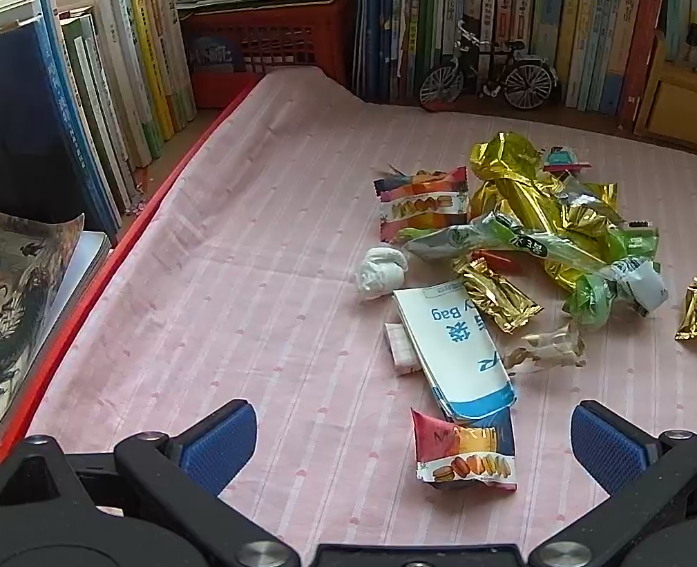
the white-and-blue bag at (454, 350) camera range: 37.3 cm
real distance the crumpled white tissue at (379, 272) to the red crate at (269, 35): 36.3 cm
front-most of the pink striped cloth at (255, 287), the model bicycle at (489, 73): the pink striped cloth
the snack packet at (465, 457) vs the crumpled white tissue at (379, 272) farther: the crumpled white tissue
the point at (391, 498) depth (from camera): 31.3 cm
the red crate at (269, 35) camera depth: 57.6 cm
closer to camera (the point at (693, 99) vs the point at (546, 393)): the point at (546, 393)
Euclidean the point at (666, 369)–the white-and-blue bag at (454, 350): 17.0 cm
